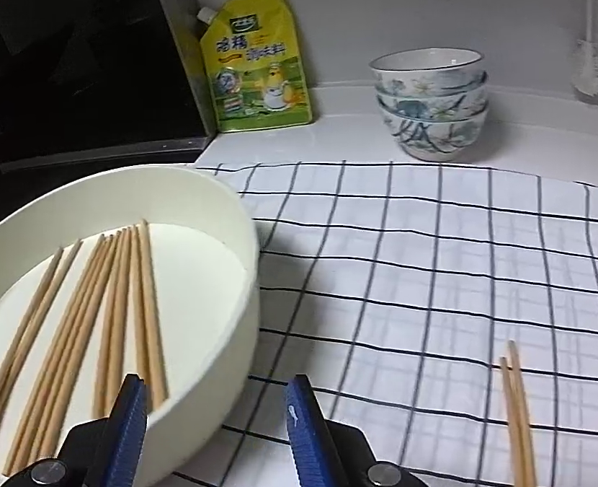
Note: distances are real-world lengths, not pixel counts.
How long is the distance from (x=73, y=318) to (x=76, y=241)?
10.6 centimetres

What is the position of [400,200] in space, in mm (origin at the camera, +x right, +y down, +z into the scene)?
(91, -38, 384)

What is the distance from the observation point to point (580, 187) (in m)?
0.33

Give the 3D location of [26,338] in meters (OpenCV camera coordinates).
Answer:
(-0.210, 0.071, 0.290)

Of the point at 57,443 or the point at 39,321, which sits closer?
the point at 57,443

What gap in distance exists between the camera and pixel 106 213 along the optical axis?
382 millimetres

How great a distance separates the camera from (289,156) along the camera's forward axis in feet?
1.62

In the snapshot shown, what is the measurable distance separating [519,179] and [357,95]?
0.25 meters

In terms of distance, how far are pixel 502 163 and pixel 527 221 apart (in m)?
0.10

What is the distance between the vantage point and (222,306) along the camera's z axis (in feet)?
0.98

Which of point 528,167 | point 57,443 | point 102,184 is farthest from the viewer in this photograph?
point 528,167

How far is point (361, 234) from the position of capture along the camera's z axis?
36.8 cm

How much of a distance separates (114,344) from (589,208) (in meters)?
0.40

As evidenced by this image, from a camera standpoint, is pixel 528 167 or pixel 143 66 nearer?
pixel 528 167

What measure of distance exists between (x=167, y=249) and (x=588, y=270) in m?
0.35

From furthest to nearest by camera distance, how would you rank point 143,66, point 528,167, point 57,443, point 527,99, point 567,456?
point 143,66, point 527,99, point 528,167, point 57,443, point 567,456

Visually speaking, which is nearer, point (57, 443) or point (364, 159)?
point (57, 443)

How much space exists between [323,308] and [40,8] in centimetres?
52.8

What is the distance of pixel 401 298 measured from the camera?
312 millimetres

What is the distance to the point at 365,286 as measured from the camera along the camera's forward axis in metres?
0.32

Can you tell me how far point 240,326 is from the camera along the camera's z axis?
8.59 inches

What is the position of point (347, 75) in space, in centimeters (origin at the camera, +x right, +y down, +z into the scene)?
(6.7, -21.0, 52.9)

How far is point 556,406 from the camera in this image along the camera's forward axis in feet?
0.74
